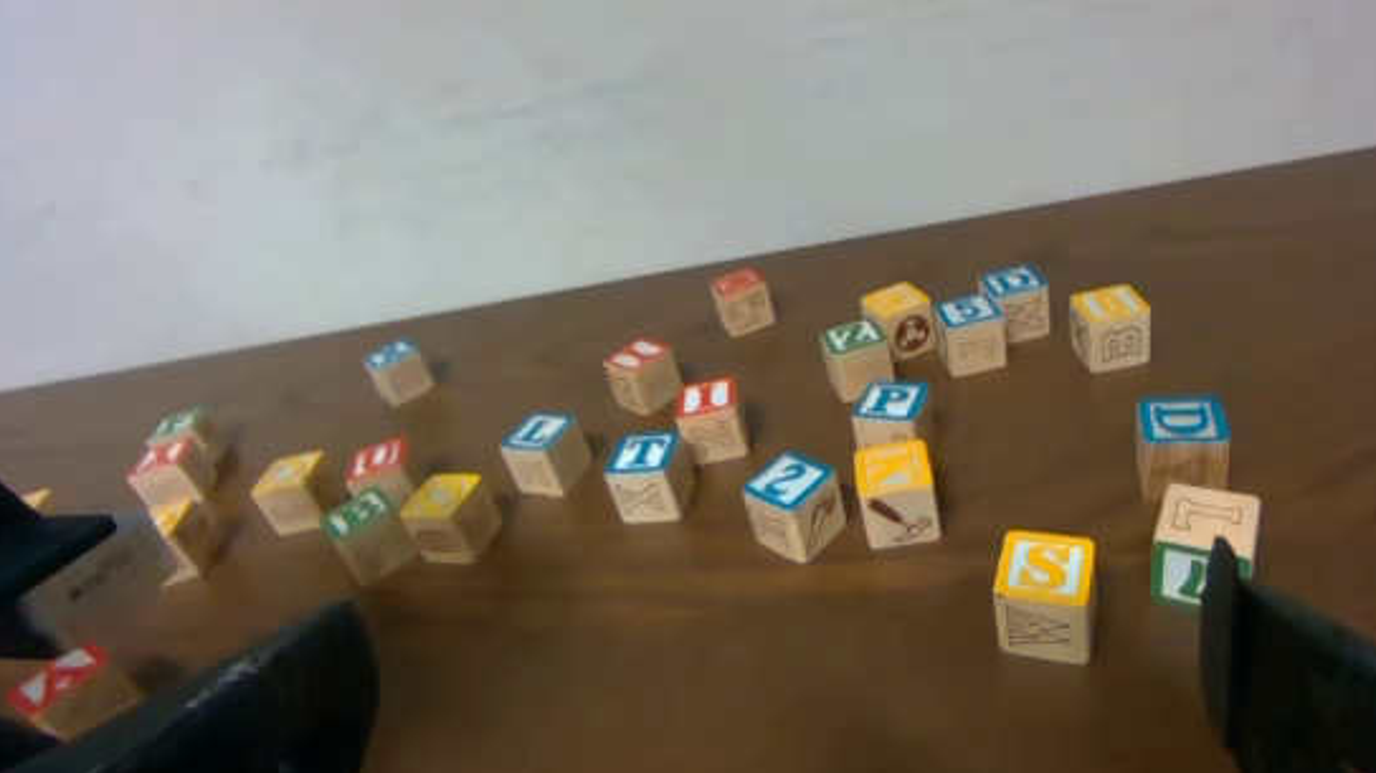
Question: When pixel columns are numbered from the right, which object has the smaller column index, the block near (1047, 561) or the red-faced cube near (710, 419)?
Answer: The block

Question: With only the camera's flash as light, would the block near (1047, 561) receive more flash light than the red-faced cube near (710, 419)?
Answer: Yes

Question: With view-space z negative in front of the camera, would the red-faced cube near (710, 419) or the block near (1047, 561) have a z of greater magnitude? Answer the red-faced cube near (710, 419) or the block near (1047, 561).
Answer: The red-faced cube

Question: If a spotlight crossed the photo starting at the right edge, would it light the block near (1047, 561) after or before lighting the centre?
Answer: Before

